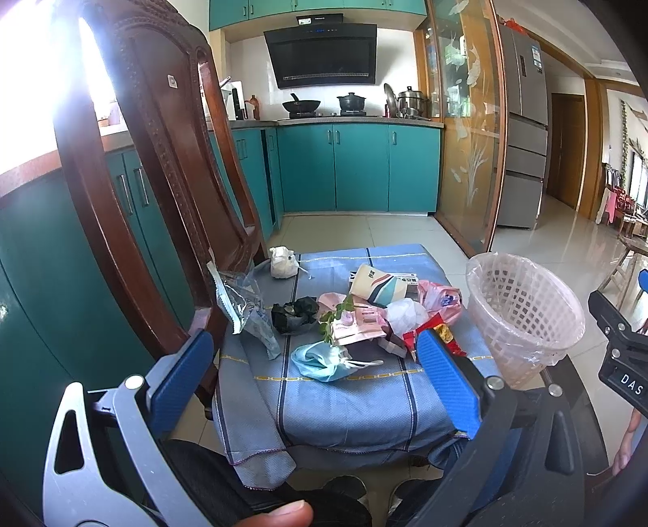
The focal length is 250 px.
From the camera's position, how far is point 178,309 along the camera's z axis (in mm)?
672

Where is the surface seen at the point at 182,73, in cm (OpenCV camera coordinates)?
(-21.8, -31.0, 28.1)

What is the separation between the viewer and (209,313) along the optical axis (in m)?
0.297

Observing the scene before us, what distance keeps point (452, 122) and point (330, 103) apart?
1100 millimetres

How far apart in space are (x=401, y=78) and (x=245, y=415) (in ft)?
8.564

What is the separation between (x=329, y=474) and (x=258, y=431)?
0.580ft

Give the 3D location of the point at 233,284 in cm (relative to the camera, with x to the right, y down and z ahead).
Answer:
(-10.2, 3.0, 30.6)

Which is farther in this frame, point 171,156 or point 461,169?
point 461,169

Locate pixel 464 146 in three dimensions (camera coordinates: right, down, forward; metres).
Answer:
(0.992, -0.751, 1.296)

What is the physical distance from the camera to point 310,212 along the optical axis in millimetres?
2021

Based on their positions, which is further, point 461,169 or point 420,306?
point 461,169

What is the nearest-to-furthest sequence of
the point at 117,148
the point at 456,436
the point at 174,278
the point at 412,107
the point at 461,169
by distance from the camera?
the point at 456,436
the point at 117,148
the point at 174,278
the point at 461,169
the point at 412,107

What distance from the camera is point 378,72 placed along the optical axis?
5.847 ft

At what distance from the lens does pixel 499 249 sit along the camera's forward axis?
141.9cm

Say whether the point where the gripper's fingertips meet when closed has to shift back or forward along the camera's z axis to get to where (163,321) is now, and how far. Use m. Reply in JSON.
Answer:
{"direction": "forward", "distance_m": 0.075}

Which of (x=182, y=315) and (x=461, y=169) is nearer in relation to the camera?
(x=182, y=315)

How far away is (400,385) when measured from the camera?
0.284m

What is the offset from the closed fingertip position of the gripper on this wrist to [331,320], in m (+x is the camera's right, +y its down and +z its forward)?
(0.024, 0.042, 0.186)

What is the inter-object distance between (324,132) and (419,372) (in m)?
1.781

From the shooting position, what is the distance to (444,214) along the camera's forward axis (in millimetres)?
1762

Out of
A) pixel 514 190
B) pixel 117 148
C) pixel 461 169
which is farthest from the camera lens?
pixel 514 190

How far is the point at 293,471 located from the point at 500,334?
350mm

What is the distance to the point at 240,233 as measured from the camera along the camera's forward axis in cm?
44.7

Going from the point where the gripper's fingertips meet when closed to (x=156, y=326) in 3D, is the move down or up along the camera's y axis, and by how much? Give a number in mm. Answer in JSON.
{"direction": "down", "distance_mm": 27}

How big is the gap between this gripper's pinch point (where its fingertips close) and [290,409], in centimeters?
20.8

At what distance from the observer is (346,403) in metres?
0.273

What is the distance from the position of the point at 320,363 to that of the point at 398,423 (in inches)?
5.10
